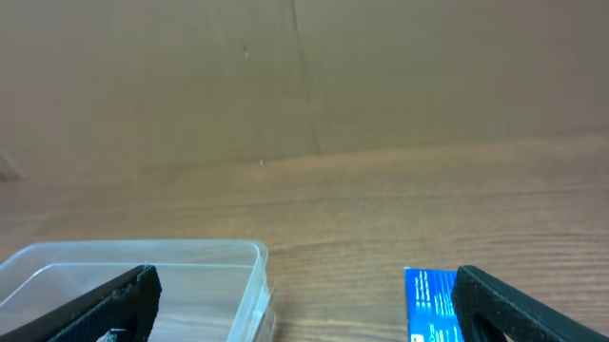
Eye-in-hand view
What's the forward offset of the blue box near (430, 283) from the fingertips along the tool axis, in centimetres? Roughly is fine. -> Approx. 16 centimetres.
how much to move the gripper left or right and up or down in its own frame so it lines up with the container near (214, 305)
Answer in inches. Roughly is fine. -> It's 4 inches to the left and 9 inches down in the gripper's frame.
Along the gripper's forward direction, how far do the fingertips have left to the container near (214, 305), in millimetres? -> About 197 millimetres, forward only.
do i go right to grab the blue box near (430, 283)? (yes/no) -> yes
